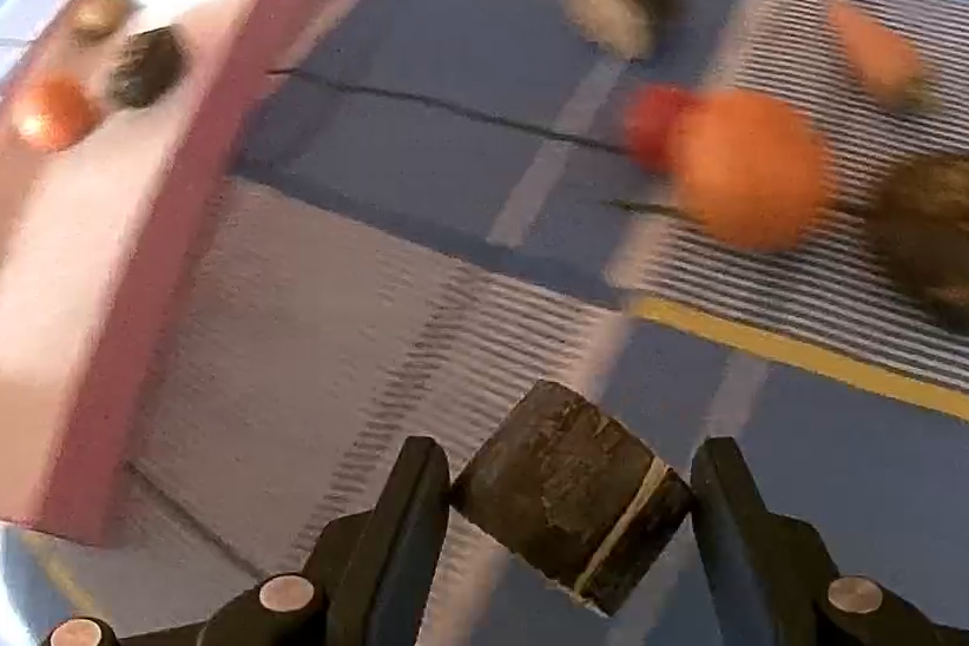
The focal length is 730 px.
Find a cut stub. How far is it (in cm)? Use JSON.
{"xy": [567, 489], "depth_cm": 10.0}
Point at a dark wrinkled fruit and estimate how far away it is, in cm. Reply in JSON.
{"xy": [947, 223], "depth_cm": 15.1}
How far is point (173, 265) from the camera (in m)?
0.21
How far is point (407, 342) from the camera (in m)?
0.19
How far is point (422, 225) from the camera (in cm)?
21.4
